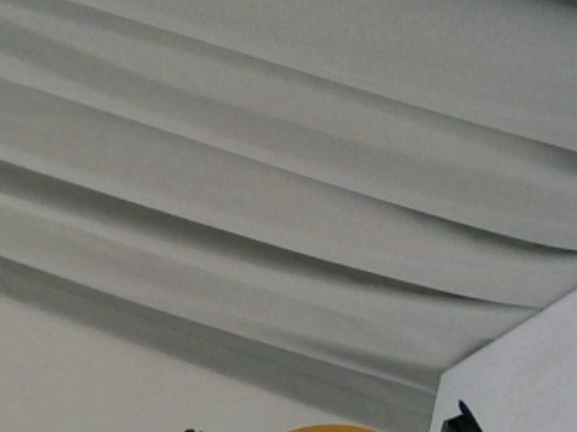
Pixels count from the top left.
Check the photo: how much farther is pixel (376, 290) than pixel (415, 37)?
Roughly 298mm.
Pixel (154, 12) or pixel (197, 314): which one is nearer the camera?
Closer: pixel (154, 12)
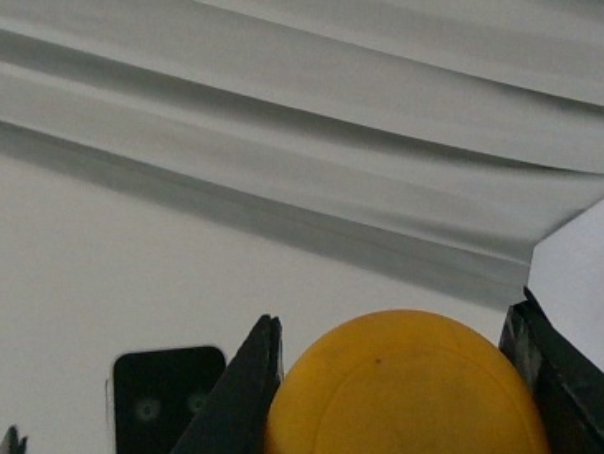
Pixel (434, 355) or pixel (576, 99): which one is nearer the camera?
Closer: pixel (434, 355)
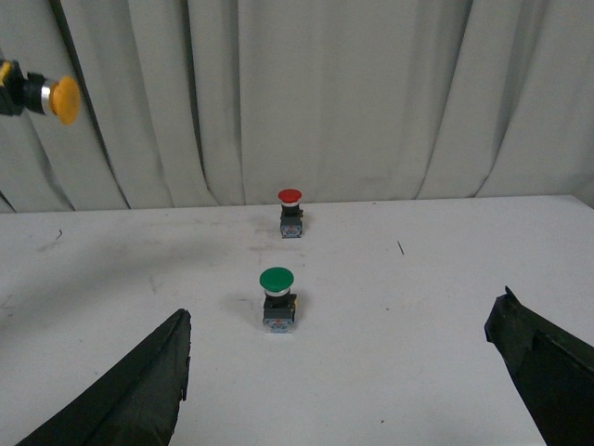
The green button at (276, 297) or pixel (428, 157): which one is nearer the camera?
Closer: the green button at (276, 297)
